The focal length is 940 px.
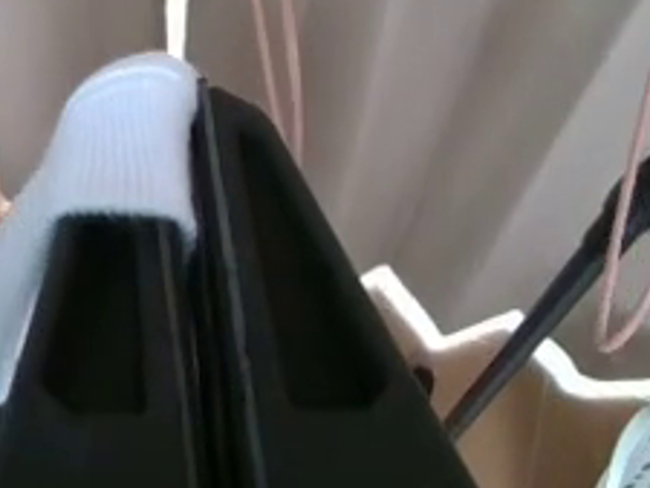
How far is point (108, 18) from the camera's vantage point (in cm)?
106.5

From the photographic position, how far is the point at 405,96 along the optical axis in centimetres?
105.8

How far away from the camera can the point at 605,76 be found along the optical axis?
0.908 m

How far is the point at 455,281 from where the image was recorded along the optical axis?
4.388 feet

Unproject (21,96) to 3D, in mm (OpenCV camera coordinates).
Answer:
(-402, -195, 1207)

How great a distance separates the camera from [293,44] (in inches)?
41.16

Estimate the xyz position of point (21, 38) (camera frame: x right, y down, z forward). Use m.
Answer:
(-0.370, -0.252, 1.107)

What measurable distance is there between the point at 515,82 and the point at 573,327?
0.497 meters

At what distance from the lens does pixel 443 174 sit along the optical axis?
3.980 feet

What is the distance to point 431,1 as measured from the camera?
3.021 feet

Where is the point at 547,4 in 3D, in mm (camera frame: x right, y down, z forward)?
(197, -220, 911)

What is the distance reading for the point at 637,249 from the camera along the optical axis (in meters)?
1.201

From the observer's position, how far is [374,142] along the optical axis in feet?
3.666
